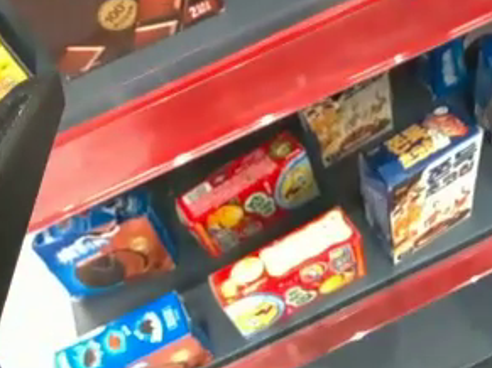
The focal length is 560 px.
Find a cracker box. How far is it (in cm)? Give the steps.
Location: (296, 270)
Edges: (224, 309), (360, 237)
Apparent size = sqrt((360 - 224)^2 + (309 - 237)^2) = 154 px
Actual size: about 14.8 cm
Distance from the camera = focal length * actual size / apparent size = 560 * 14.8 / 154 = 53.8 cm
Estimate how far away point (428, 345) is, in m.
0.849
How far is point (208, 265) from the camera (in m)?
0.652
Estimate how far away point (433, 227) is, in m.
0.569
